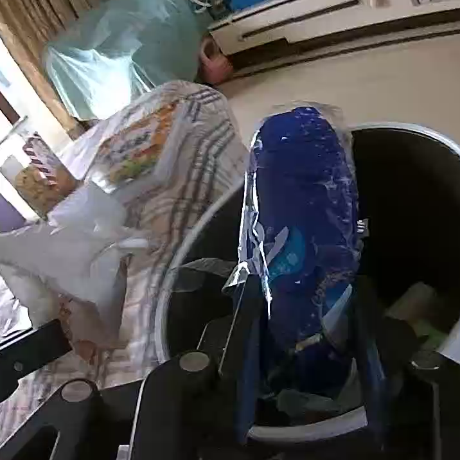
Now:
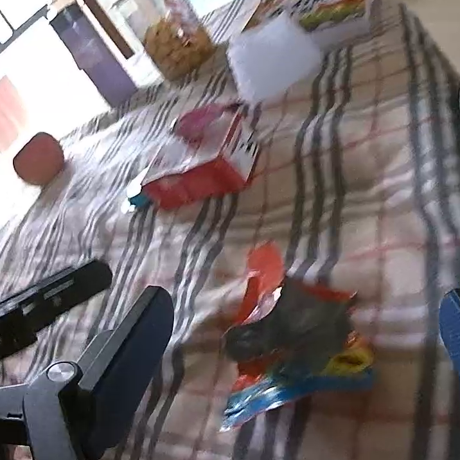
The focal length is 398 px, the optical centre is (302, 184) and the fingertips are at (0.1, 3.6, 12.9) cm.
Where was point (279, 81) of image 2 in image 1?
[78, 252]
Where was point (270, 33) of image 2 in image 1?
[76, 203]
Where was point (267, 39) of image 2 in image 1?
[72, 212]
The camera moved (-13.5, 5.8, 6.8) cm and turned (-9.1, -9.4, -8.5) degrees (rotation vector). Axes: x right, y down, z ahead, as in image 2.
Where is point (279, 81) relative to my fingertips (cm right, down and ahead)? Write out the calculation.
Same point in image 1: (78, 252)
Lens distortion: too large to triangulate
Estimated depth ~ 31.4 cm
Right of the camera ~ -1.9 cm
Down from the camera ~ -8.4 cm
Offset = (right, down, depth) - fingertips = (-1.9, -8.4, 31.4) - (0.1, 3.6, 12.9) = (-2.0, -12.0, 18.5) cm
Would closing now pinch that exact spot? no
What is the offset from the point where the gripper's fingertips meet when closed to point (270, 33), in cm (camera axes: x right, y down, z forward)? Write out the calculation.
Same point in image 1: (76, 203)
Lens distortion: too large to triangulate
Estimated depth ~ 30.5 cm
Right of the camera ~ -2.5 cm
Down from the camera ~ -12.3 cm
Offset = (right, down, depth) - fingertips = (-2.5, -12.3, 30.5) - (0.1, 3.6, 12.9) = (-2.6, -15.9, 17.6) cm
Would closing now pinch that exact spot? no
